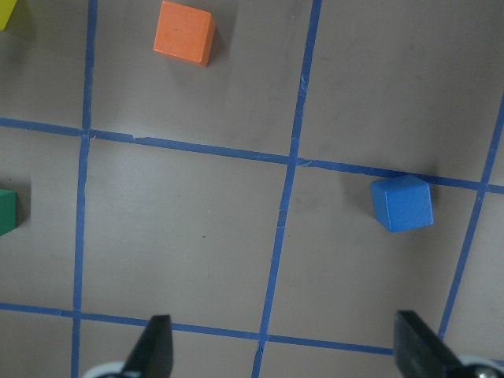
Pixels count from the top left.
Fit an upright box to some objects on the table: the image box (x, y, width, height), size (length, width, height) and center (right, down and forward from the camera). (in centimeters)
- blue cube: [372, 176, 62, 56], [5.3, 5.3, 5.1], [16.9, 1.4, 42.4] cm

